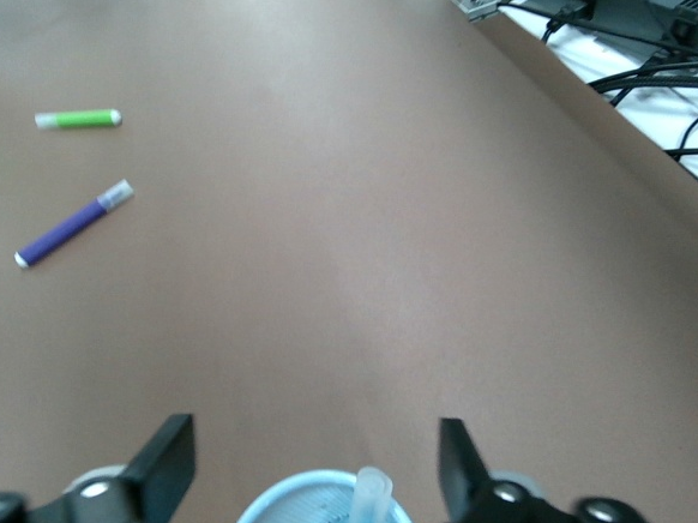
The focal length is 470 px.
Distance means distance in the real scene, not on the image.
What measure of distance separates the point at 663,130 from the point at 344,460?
1.286ft

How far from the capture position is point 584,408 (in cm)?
28.5

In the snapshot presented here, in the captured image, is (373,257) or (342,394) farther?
(373,257)

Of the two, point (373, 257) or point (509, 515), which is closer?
point (509, 515)

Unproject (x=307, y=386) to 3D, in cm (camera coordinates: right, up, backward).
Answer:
(-3.0, -9.0, -33.2)

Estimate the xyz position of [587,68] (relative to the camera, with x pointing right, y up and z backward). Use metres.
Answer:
(0.246, 0.199, -0.475)

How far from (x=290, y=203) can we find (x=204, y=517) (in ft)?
0.878

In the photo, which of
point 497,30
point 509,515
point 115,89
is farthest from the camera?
point 115,89

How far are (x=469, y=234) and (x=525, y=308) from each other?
7.9 centimetres

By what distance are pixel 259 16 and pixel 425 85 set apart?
1.070 ft

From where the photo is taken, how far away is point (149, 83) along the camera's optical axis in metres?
0.636

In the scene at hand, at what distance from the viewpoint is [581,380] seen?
11.62 inches

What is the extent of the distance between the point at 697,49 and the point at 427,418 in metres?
0.422

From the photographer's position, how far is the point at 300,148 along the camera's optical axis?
1.597 ft

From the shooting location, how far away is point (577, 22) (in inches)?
19.76

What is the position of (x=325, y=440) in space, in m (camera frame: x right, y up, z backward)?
(-0.016, -0.119, -0.308)

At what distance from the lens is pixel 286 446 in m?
0.311

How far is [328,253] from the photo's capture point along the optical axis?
398 mm

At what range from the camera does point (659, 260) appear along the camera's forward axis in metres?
0.331

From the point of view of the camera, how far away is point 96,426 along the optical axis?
0.349 m

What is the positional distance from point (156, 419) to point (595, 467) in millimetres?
296

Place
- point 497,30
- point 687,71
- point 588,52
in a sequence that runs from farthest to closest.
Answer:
point 497,30, point 588,52, point 687,71
